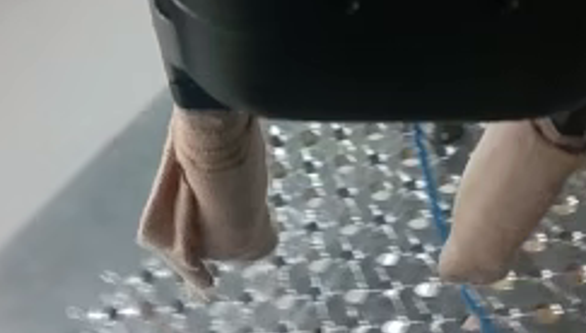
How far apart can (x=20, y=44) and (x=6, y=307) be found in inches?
43.53

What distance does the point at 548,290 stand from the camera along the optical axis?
0.890ft

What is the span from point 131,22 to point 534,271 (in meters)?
1.12

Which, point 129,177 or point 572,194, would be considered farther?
point 129,177

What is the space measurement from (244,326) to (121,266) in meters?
0.06

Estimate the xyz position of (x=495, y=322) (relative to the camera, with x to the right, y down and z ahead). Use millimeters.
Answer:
(76, 58, 270)

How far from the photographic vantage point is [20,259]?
1.057ft

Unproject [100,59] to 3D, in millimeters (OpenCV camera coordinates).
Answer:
(-328, -182, 1274)

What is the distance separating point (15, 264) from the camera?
322mm

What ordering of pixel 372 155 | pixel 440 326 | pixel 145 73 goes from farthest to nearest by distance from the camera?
pixel 145 73 > pixel 372 155 > pixel 440 326

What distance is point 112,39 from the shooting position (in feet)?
4.22

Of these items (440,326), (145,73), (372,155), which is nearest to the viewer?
(440,326)

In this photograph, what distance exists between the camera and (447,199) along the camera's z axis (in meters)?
0.29

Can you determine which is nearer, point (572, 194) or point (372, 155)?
point (572, 194)

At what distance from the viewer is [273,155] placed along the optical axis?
1.048 feet

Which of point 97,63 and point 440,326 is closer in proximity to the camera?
point 440,326

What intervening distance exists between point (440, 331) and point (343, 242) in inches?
2.06

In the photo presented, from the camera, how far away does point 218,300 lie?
0.30 m

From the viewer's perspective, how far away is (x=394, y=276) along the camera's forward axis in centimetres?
28.6

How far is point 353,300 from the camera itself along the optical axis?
28.5 centimetres

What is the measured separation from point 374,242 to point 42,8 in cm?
120.0

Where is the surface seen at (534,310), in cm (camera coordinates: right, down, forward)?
(9.0, 5.4, 27.0)
